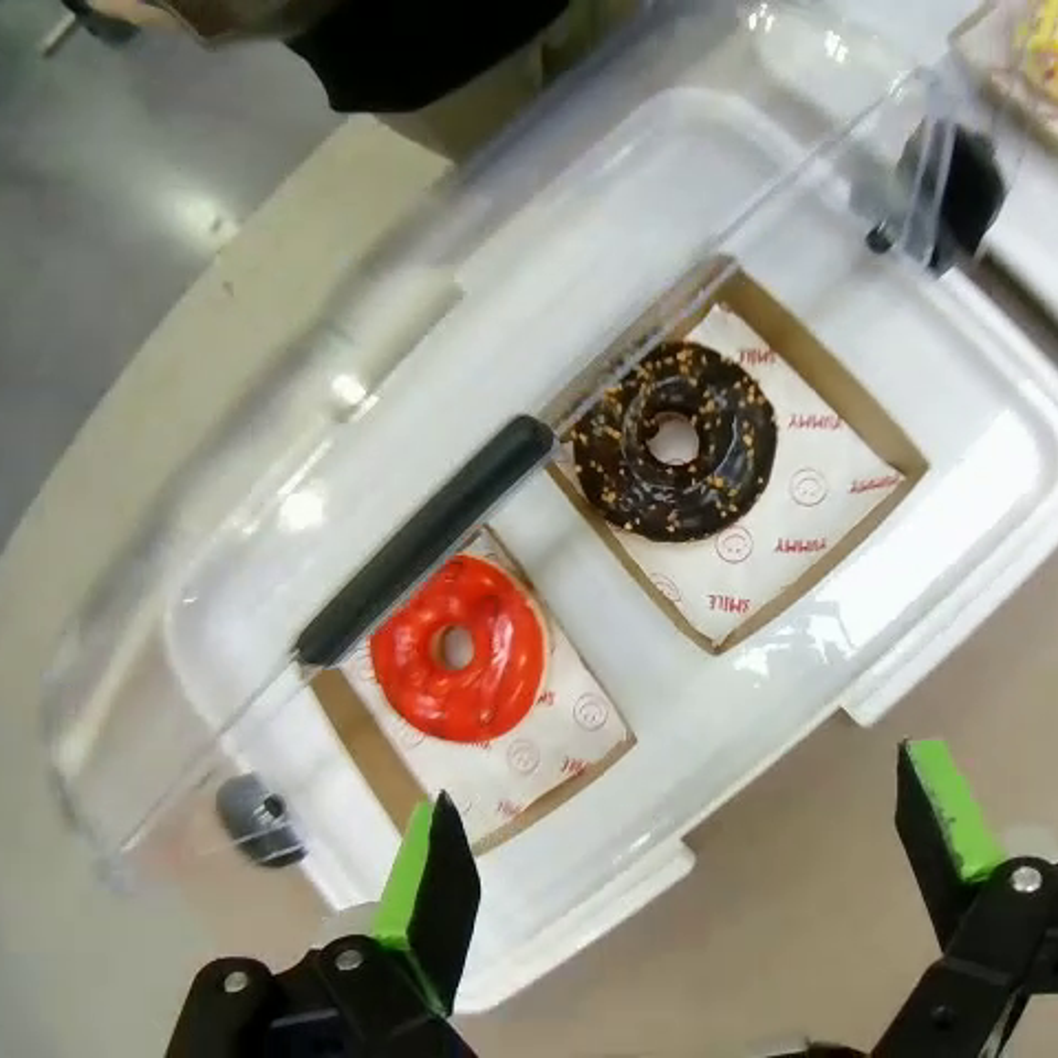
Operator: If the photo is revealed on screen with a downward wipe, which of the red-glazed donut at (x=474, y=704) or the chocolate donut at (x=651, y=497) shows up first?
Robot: the chocolate donut
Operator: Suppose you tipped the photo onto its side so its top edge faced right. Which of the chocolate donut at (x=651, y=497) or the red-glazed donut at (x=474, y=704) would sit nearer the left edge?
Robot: the red-glazed donut
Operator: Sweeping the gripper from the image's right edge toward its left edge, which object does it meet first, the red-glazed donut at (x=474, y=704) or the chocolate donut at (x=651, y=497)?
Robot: the chocolate donut
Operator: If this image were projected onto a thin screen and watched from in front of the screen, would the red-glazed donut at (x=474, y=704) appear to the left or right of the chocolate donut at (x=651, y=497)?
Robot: left
